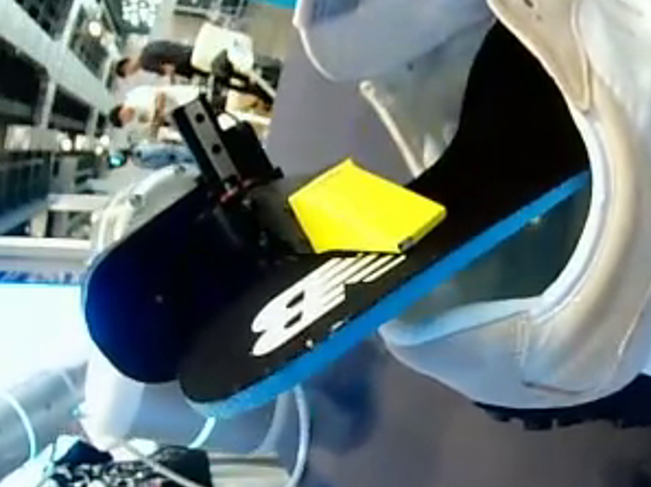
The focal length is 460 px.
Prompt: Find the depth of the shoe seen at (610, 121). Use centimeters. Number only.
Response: 10.8

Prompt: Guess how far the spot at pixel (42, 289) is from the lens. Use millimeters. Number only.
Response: 1658

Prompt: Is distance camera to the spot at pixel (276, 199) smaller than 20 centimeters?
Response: yes

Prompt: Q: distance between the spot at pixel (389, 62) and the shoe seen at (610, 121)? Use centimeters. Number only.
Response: 8.8

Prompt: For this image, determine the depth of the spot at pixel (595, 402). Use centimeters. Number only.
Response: 17.5

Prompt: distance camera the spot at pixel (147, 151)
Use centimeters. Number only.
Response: 331.9

